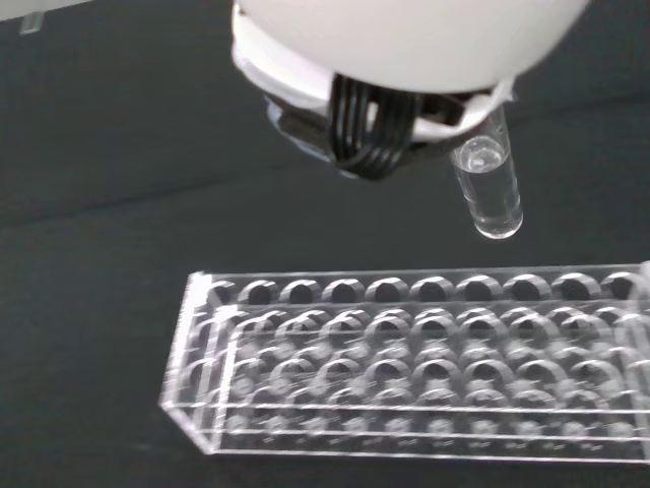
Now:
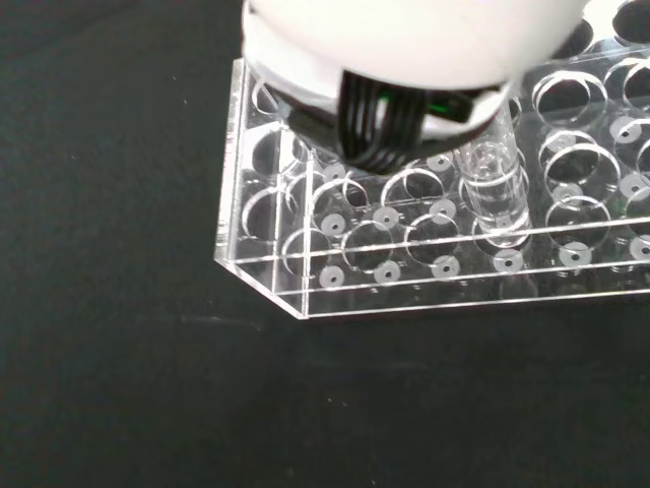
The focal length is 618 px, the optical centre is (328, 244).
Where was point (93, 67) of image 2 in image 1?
[82, 239]
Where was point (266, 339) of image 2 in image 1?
[178, 466]
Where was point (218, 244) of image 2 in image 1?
[162, 392]
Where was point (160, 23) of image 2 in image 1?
[141, 216]
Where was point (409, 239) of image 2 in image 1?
[294, 404]
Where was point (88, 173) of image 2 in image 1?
[62, 319]
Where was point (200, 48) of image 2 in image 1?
[168, 240]
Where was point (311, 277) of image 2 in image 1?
[220, 423]
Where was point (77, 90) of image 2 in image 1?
[65, 254]
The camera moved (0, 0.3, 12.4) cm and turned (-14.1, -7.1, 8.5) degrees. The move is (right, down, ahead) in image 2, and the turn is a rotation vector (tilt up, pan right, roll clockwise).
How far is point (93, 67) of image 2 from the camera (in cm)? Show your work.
In image 1: (82, 239)
Lens distortion: small
Corrected for the turn = (82, 239) rotated by (14.1, 7.1, -8.5) degrees = (153, 118)
Shift in x = 153 - 93 = 60 px
Pixels from centre = 153 - 328 = -175 px
Depth = (focal length * move right - pixels from centre * move ahead) / shift = (618 * 0 - (-175) * 12.4) / 60 = (0 - (-2170)) / 60 = 2170 / 60 = 36.2 cm
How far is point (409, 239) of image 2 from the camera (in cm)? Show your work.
In image 1: (294, 404)
Lens distortion: small
Corrected for the turn = (294, 404) rotated by (14.1, 7.1, -8.5) degrees = (383, 247)
Shift in x = 383 - 409 = -26 px
Pixels from centre = 383 - 328 = 55 px
Depth = (focal length * move right - pixels from centre * move ahead) / shift = (618 * 0 - 55 * 12.4) / (-26) = (0 - 682) / (-26) = -682 / (-26) = 26.2 cm
